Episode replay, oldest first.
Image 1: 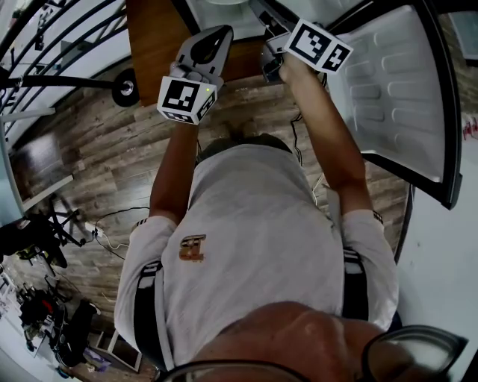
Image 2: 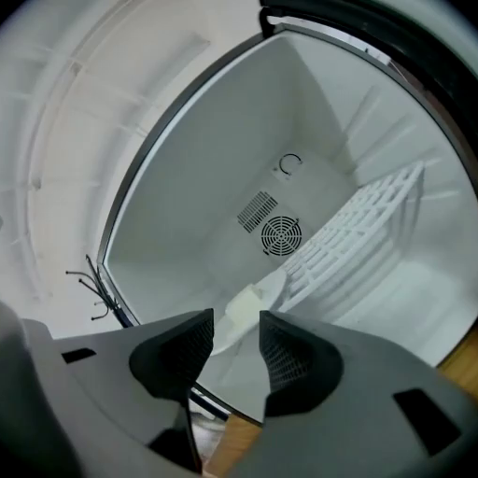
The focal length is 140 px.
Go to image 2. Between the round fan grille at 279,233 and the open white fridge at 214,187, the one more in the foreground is the open white fridge.
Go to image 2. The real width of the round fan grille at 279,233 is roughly 8.8 cm.
